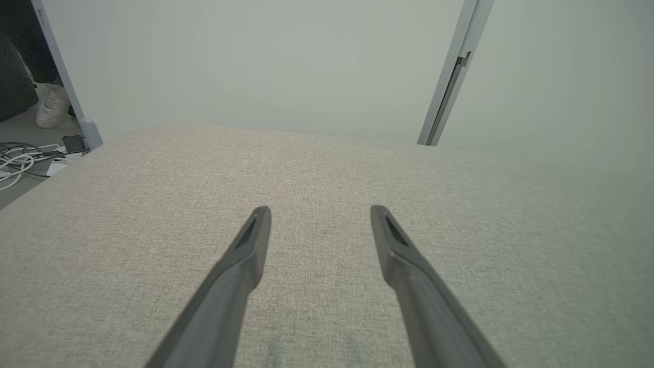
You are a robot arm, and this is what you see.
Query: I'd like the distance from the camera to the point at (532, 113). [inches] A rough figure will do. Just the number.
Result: 27
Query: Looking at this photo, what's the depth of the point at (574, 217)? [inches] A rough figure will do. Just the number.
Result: 11
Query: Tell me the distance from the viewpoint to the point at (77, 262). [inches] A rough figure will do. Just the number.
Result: 7
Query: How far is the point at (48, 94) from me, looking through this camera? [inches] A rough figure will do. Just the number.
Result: 43
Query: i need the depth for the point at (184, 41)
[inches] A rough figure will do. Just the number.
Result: 23
